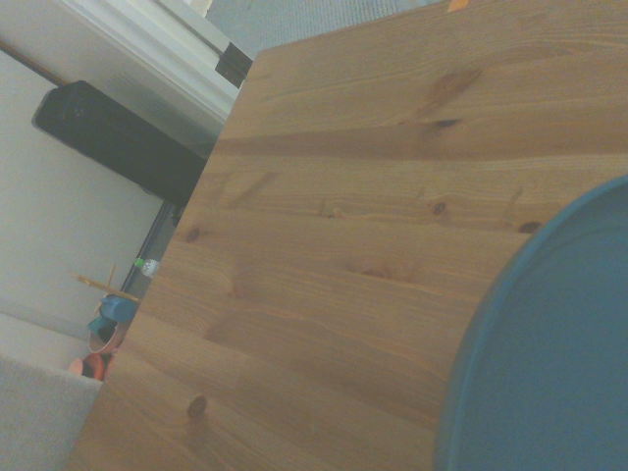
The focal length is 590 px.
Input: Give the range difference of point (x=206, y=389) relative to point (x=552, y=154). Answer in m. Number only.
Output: 0.148
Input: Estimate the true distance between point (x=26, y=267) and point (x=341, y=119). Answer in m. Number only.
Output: 2.066
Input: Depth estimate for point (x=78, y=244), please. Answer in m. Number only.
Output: 2.448
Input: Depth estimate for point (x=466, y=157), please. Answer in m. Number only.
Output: 0.454
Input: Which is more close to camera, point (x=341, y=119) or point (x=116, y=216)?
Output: point (x=341, y=119)
